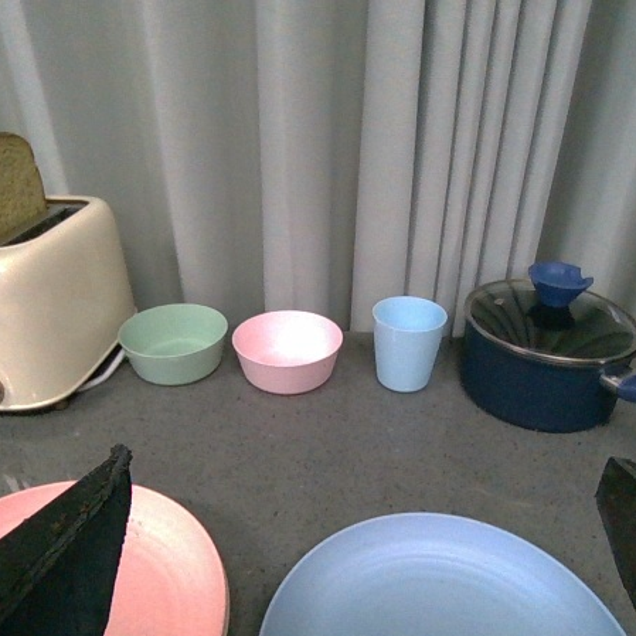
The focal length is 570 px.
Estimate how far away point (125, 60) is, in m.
0.600
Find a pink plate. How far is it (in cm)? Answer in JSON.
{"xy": [165, 567], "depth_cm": 39.4}
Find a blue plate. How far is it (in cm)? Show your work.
Pixel: (449, 611)
Edge pixels: (274, 596), (595, 596)
Size in the image = 595 − 274 = 321 px
True size ≈ 20.9 cm
Depth = focal length × true size / size in the image = 570 × 20.9 / 321 = 37.1 cm
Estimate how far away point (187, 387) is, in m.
0.608
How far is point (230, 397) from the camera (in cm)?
59.4
